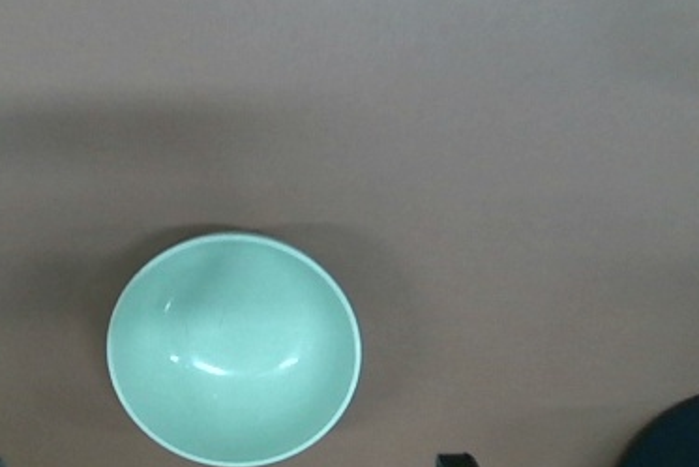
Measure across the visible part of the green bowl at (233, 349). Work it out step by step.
Real size ≈ 13.7 cm
Edges: (107, 349), (360, 349)
Size in the image = 360 - 107 = 253 px
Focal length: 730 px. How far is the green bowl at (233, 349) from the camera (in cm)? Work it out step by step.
Depth = focal length · real size / size in the image = 730 · 13.7 / 253 = 39.5 cm
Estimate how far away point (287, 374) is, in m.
0.430
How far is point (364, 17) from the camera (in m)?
0.386
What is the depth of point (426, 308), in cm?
42.8
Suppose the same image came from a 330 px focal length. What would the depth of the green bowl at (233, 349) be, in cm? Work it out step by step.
Depth = focal length · real size / size in the image = 330 · 13.7 / 253 = 17.9 cm
